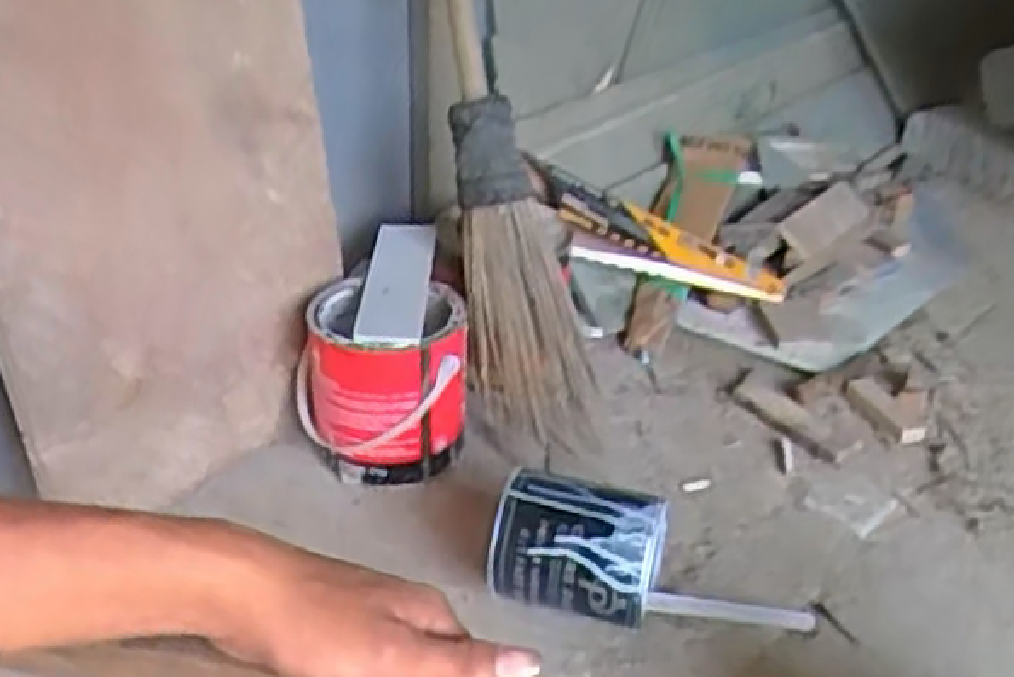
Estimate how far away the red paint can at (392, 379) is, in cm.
110.9
